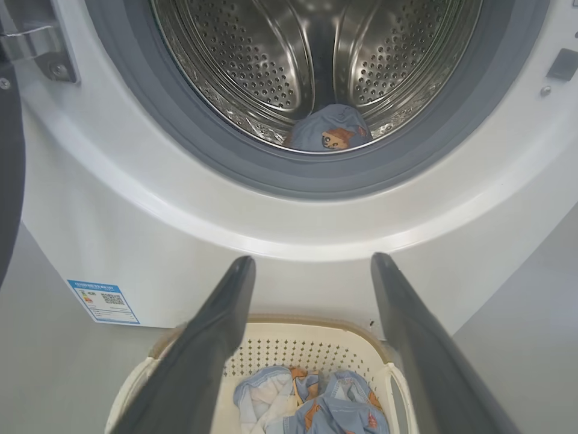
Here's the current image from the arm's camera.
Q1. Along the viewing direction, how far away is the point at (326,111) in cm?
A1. 45.1

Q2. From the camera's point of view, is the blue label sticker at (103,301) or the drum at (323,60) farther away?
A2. drum

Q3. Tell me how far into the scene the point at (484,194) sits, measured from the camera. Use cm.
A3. 27.7

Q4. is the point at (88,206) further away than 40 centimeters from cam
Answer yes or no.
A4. No

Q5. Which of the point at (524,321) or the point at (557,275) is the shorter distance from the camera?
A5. point at (524,321)

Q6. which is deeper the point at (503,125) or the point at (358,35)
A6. point at (358,35)

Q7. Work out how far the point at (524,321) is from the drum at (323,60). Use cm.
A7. 63.5

